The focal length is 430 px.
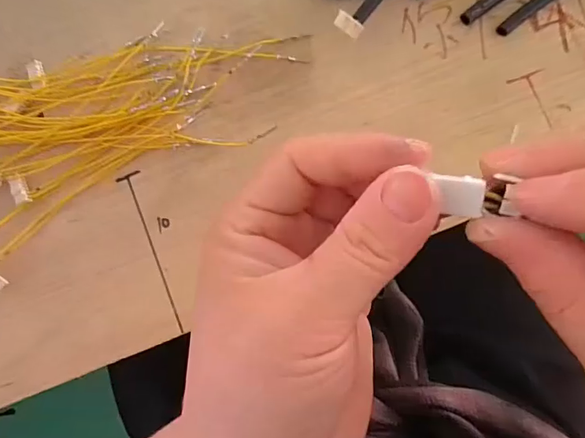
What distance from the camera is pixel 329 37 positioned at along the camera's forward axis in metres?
0.258

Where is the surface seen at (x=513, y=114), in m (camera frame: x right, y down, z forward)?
(0.130, -0.063, 0.261)

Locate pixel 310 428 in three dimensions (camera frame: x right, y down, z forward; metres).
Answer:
(0.004, 0.056, 0.118)

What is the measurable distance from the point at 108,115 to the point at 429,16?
20.6 cm

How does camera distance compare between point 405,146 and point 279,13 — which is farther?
point 279,13

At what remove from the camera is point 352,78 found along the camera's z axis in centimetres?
25.9

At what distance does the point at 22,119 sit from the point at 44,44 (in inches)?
2.01

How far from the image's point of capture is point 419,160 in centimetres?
12.1

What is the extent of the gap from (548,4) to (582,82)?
5.1 cm

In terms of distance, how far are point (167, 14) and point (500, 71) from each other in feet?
0.682

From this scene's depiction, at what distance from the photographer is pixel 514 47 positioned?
26.2cm

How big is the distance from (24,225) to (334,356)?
0.740ft

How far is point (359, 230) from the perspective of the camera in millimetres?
116

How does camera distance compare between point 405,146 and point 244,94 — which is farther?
point 244,94

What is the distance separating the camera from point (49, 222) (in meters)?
0.254

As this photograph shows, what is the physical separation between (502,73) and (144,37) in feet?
0.721

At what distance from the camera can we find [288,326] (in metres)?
0.111

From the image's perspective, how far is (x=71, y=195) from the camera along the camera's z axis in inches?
9.97

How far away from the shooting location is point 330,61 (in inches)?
10.20

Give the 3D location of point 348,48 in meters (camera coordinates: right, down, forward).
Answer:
(0.034, -0.105, 0.258)
